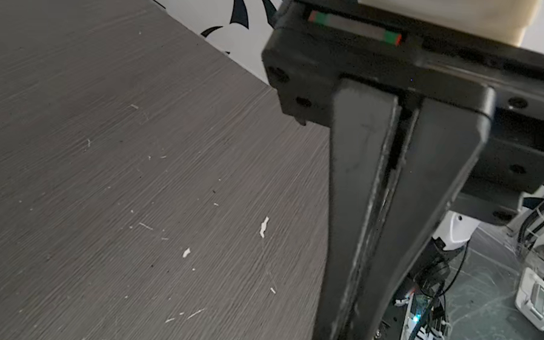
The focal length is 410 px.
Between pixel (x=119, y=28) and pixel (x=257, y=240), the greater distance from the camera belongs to pixel (x=119, y=28).
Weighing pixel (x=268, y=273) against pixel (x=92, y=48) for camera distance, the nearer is pixel (x=268, y=273).
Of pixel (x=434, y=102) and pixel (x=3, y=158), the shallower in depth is pixel (x=434, y=102).
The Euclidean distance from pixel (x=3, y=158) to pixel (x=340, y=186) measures 0.528 m.
